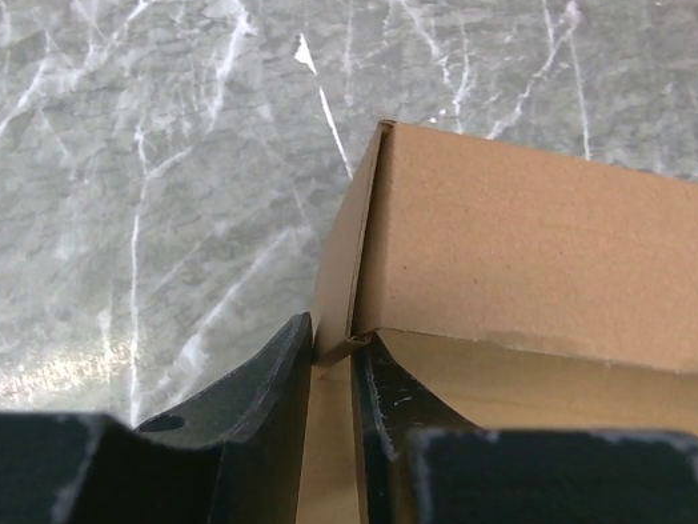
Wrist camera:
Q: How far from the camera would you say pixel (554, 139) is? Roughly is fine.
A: 14 inches
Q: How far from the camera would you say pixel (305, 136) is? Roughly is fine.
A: 12 inches
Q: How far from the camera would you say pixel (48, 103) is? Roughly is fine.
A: 10 inches
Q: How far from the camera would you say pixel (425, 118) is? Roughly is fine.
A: 13 inches
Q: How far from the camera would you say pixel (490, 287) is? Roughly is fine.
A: 4 inches
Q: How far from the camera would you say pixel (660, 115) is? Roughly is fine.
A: 16 inches
